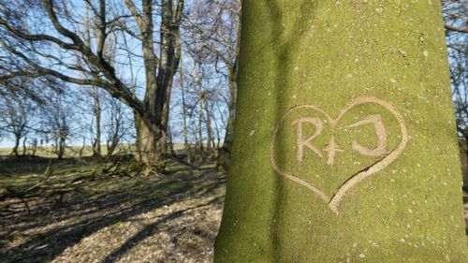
[request] Tell me the width of the letter r carving at (x=307, y=140) in the real world. Use millimeters. Number only.
[reply] 38
[request] The letter r carving at (x=307, y=140): how long (millimeters)? Number only.
[reply] 73
[request] How much is the width of the heart carving in bark at (x=337, y=127) (millimeters)? Number only.
[reply] 221
[request] How far does the carved heart extend at its longest (millimeters)? Number only.
[reply] 204
